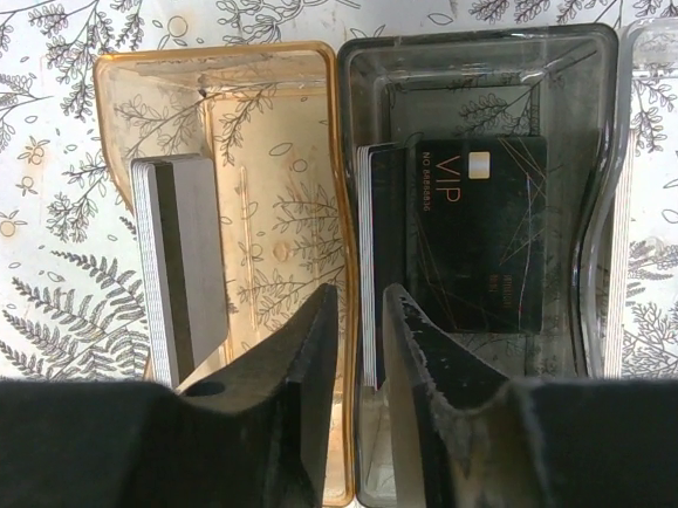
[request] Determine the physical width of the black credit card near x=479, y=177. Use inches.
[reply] About 2.2in.
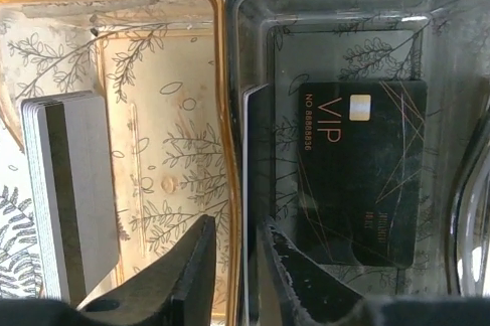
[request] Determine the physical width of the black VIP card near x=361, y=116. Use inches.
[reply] About 2.1in.
